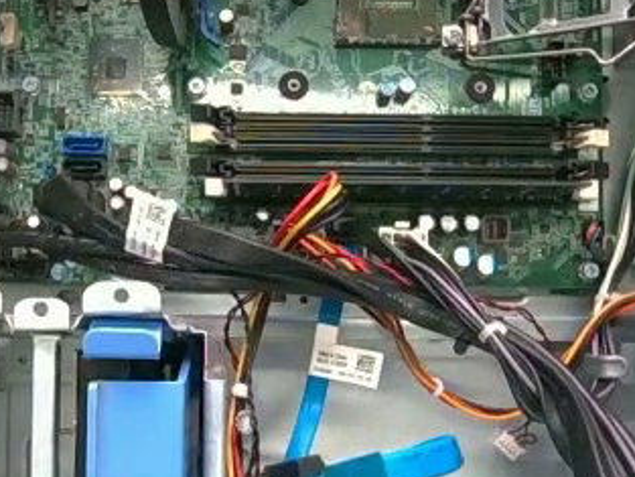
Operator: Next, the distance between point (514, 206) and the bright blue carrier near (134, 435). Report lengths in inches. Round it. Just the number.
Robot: 8
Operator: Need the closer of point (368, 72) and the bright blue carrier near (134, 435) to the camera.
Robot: bright blue carrier near (134, 435)
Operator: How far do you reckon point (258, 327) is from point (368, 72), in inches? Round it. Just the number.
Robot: 5
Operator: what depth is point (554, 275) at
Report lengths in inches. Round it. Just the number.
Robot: 13
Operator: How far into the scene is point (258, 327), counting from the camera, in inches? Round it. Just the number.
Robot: 11
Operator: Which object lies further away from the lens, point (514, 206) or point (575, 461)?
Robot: point (514, 206)
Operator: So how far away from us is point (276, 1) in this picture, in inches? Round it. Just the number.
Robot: 13
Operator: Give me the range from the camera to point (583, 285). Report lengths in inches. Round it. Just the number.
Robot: 13
